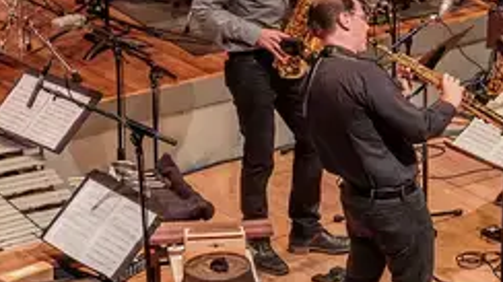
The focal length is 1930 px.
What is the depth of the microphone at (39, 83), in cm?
732.8
